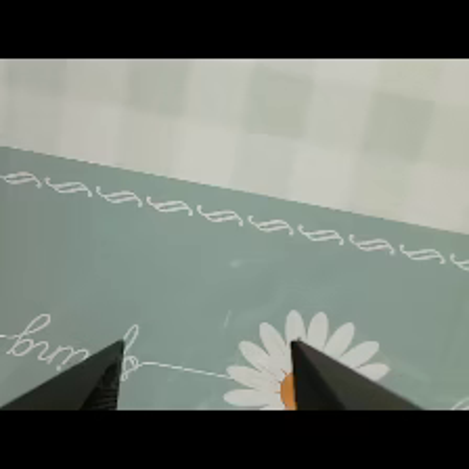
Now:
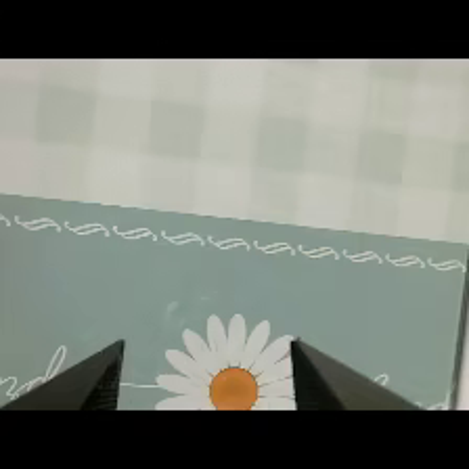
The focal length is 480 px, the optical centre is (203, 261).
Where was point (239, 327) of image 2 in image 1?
[321, 327]
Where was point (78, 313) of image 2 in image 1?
[153, 294]
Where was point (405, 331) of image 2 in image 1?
out of view
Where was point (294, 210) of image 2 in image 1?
[399, 204]
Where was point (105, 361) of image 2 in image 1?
on the gripper
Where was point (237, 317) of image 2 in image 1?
[320, 315]
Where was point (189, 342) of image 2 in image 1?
[265, 336]
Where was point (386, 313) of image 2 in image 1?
out of view
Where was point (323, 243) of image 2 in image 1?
[428, 245]
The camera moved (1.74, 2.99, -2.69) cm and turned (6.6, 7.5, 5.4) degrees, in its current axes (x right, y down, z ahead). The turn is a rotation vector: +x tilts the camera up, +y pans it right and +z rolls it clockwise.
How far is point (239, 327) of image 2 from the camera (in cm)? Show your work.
Same point in image 1: (321, 327)
Lens distortion: small
Without the rotation = (321, 327) rotated by (-6.6, -7.5, -5.4) degrees = (266, 374)
Disparity in y = 374 - 327 = 47 px
Pixels from centre = 374 - 261 = 113 px
Depth = (focal length * move down - pixels from centre * move ahead) / disparity = (480 * 2.99 - 113 * (-2.69)) / 47 = (1435.2 - (-303.97)) / 47 = 1739.17 / 47 = 37.0 cm
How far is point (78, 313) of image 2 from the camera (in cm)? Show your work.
Same point in image 1: (153, 294)
Lens distortion: small
Without the rotation = (153, 294) rotated by (-6.6, -7.5, -5.4) degrees = (93, 359)
Disparity in y = 359 - 313 = 46 px
Pixels from centre = 359 - 261 = 98 px
Depth = (focal length * move down - pixels from centre * move ahead) / disparity = (480 * 2.99 - 98 * (-2.69)) / 46 = (1435.2 - (-263.62)) / 46 = 1698.82 / 46 = 36.9 cm
